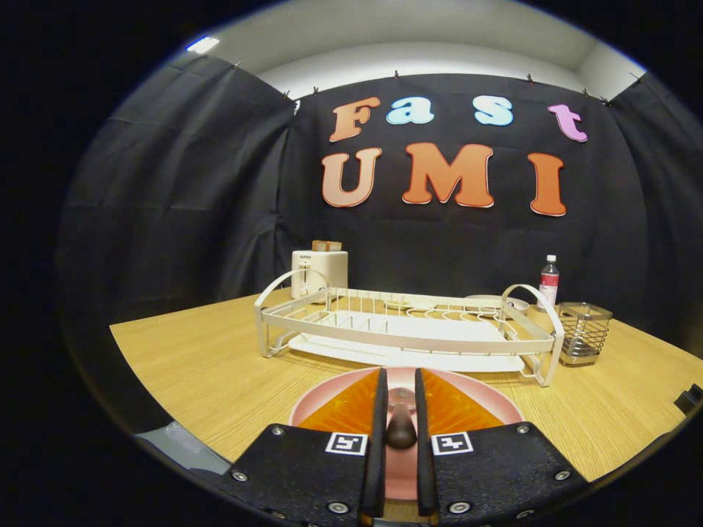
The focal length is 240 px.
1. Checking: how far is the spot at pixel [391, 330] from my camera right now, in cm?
43.0 centimetres
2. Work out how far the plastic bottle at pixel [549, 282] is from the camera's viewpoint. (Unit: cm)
52.4 centimetres
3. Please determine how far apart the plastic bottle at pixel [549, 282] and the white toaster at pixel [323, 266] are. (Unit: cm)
66.0 centimetres
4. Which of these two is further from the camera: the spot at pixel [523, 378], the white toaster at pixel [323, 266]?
the white toaster at pixel [323, 266]
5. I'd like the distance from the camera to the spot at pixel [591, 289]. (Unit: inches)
21.8 inches
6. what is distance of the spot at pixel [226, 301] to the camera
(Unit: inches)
26.2 inches
